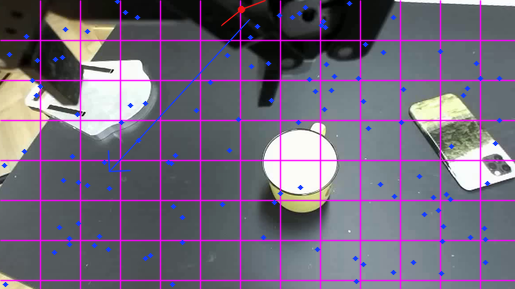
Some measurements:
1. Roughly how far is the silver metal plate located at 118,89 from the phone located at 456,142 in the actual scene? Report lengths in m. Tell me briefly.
Approximately 0.583 meters.
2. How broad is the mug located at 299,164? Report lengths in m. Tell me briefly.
It's about 0.091 meters across.
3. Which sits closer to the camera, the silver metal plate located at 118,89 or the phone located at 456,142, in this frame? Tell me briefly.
Pretty sure it's the phone.
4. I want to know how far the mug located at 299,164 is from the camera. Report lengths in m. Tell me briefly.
I'd say 0.413 meters.
